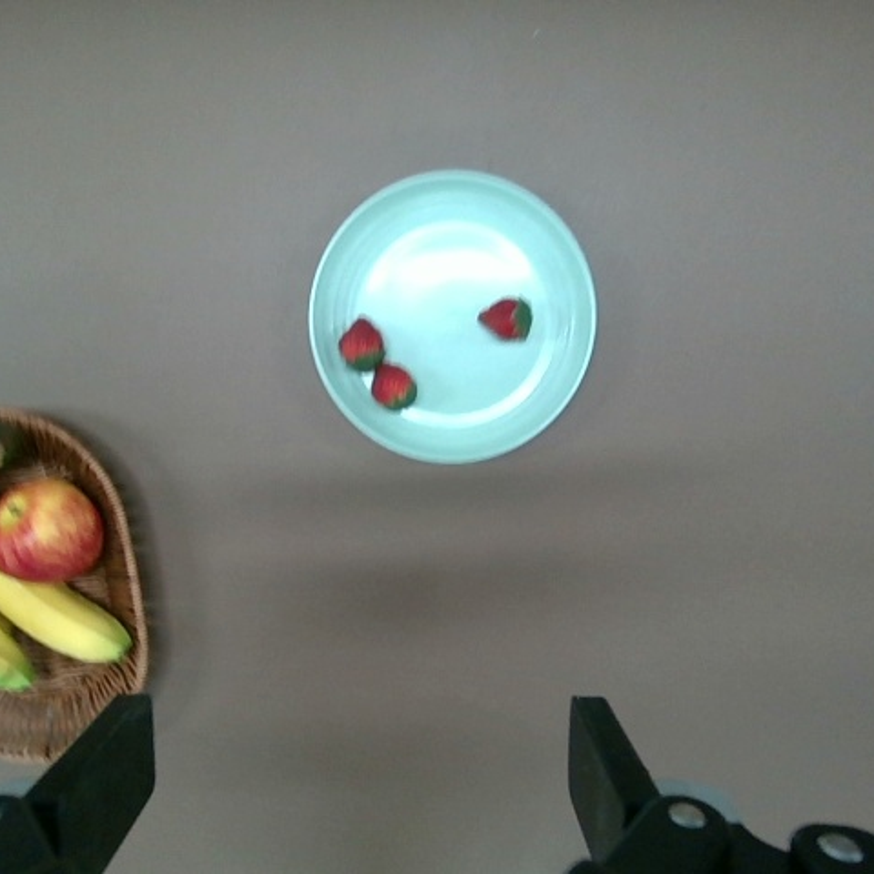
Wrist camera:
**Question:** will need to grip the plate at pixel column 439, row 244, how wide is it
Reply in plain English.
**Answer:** Best guess: 19.8 cm.

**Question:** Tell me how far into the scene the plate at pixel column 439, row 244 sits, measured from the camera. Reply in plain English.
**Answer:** Around 49.9 cm.

